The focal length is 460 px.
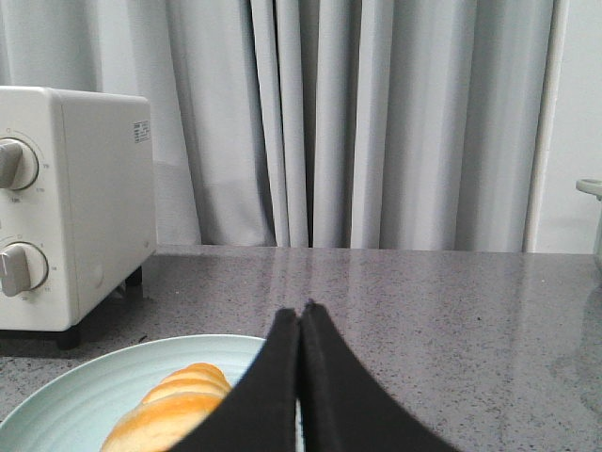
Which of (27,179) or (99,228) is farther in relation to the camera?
(99,228)

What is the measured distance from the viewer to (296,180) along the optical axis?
0.678m

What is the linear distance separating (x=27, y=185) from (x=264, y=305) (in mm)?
241

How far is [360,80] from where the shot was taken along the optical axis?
0.665 m

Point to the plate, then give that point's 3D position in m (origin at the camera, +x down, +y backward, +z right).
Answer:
(104, 386), at (0.112, -0.305, -0.131)

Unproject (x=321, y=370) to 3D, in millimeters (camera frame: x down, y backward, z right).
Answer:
(28, -83, 3)

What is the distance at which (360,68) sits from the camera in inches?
26.07

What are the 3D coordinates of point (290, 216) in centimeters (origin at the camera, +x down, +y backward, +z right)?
(0.0, -68.7, -2.2)

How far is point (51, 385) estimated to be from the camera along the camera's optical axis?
0.921 feet

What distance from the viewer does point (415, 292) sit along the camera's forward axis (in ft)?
1.699

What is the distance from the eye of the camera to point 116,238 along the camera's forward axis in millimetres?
425

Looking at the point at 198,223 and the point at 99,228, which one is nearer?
the point at 99,228

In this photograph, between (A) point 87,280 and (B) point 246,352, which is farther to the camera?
(A) point 87,280

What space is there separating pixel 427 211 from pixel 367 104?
0.185 meters

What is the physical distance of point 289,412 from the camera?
0.229 feet

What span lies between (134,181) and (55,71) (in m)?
0.321

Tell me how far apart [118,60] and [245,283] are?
1.184ft

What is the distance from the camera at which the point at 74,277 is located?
0.358 meters
